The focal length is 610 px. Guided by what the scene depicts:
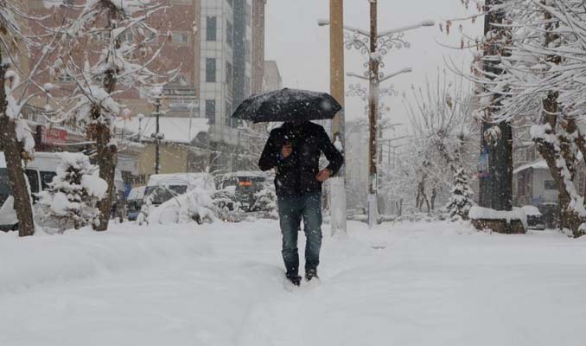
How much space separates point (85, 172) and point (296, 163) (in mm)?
8837

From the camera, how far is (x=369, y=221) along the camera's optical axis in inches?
776

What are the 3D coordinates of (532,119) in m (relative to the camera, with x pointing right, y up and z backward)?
(5.58, 1.24, -14.28)

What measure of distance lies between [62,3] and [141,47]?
2.16 m

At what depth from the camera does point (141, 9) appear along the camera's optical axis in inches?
445

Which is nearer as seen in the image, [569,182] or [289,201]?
[289,201]

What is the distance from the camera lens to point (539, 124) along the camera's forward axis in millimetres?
12766

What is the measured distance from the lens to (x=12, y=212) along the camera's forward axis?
1348 cm

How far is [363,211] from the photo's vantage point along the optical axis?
190ft

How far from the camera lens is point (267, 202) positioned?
29.6 meters

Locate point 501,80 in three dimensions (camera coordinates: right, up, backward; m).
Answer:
(3.65, 1.61, -10.73)

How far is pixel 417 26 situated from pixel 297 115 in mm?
17507

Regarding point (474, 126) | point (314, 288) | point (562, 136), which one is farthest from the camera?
point (474, 126)

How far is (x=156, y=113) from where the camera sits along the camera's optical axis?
34125 millimetres

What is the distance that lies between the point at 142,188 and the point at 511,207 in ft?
65.7

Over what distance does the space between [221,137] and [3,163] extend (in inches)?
1814

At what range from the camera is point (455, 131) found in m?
33.4

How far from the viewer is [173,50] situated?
199 feet

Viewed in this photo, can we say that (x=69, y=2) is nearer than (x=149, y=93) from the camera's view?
Yes

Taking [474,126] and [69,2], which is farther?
[474,126]

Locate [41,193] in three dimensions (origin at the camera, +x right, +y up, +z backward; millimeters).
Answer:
(-5443, -439, -13258)

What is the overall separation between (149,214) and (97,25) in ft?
19.5

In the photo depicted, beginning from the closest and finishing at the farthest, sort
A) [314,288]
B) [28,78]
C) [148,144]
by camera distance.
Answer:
[314,288] < [28,78] < [148,144]
